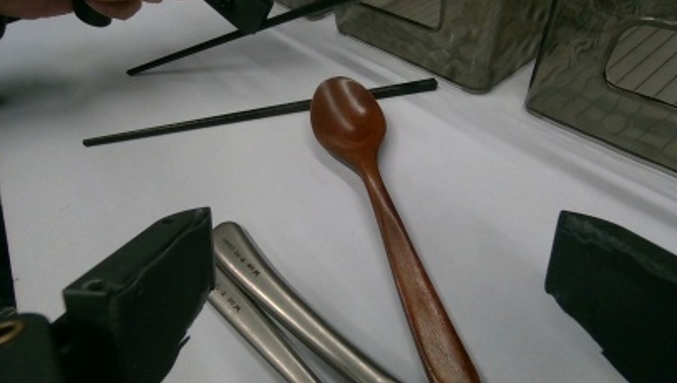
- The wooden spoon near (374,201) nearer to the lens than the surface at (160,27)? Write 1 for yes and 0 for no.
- 1
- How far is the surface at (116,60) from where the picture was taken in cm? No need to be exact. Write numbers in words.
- Thirty-four centimetres.
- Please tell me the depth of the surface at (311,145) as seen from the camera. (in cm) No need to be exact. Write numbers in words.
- Twenty-one centimetres.
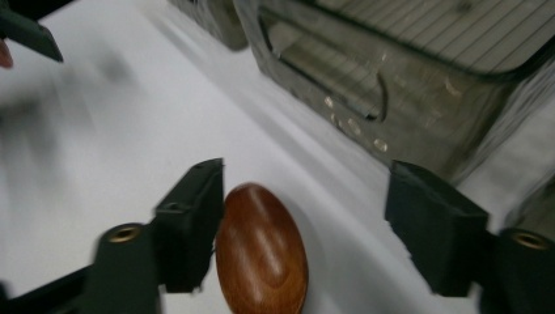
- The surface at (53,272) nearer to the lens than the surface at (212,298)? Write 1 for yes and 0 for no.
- 0
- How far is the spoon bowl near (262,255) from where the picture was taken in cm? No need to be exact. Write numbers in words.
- Twelve centimetres.
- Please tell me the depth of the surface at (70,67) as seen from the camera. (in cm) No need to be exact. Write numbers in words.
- Twenty-nine centimetres.
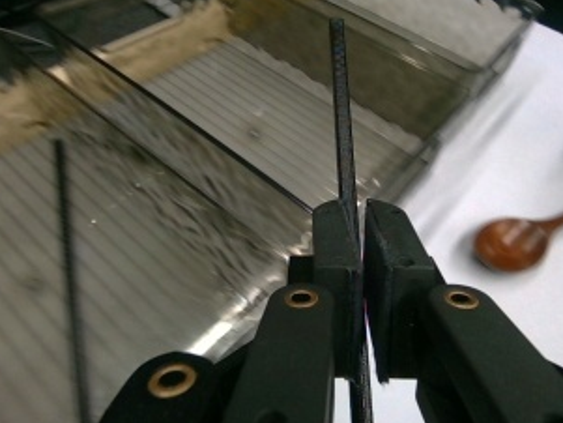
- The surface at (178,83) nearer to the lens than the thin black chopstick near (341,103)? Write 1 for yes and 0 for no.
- 0
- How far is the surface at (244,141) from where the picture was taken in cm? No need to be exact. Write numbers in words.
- Thirty-three centimetres.
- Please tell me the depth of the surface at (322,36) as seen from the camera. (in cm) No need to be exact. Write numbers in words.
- Thirty-two centimetres.
